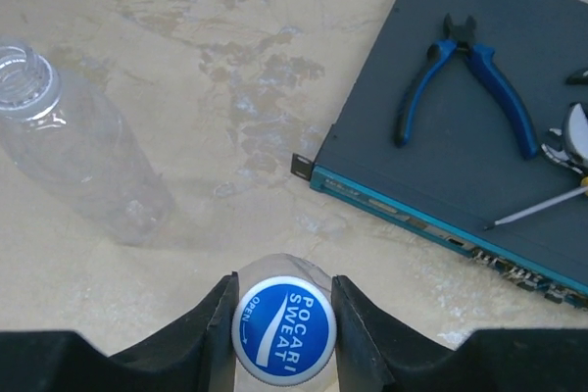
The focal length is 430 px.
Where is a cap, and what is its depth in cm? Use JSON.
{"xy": [284, 317], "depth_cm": 11.5}
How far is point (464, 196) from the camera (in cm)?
34.3
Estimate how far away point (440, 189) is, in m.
0.34
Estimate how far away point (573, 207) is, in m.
0.34
